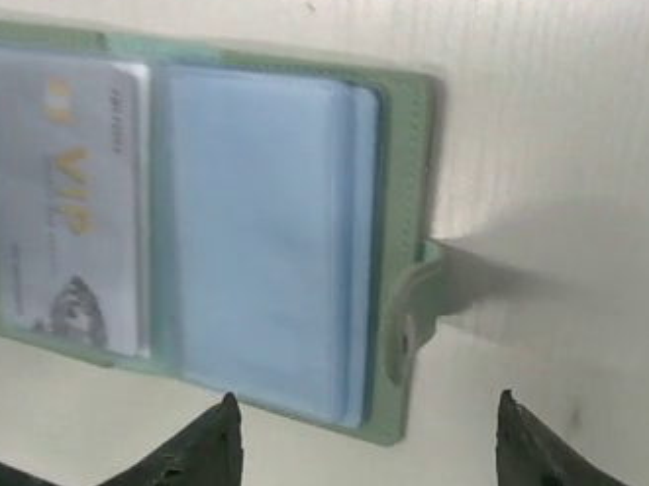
How far forward of the tool tip is the card holder at x=283, y=285, along the tool axis? Report lengths in cm. A rough figure will do. Number only.
Answer: 6
side-to-side offset of the silvery VIP card at x=65, y=114 from fingertips
Report lengths in cm. A rough figure will do. Number only. Positive means left.
Answer: 9
Left or right: where is the card holder at x=283, y=285 relative to the jaws?
Answer: left
So how far away from us is the silvery VIP card at x=65, y=114 in this picture? Report lengths in cm. A rough figure will do. Number only.
Answer: 23
